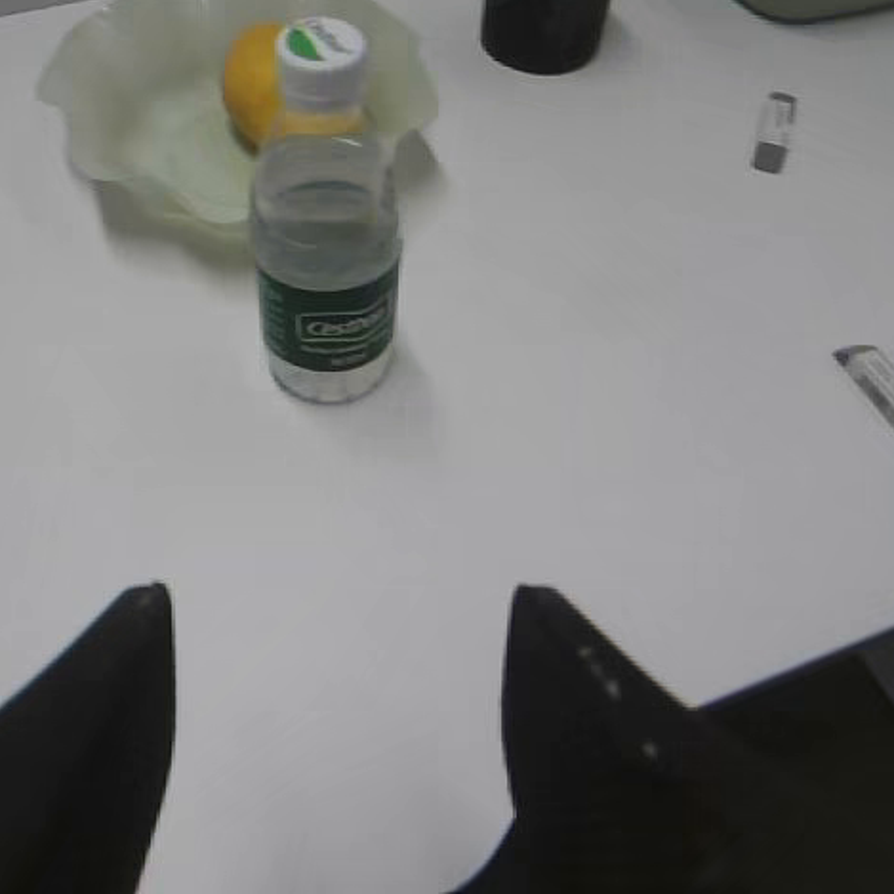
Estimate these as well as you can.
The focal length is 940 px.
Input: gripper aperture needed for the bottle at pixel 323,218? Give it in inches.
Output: 2.2
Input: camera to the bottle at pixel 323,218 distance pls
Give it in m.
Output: 0.351
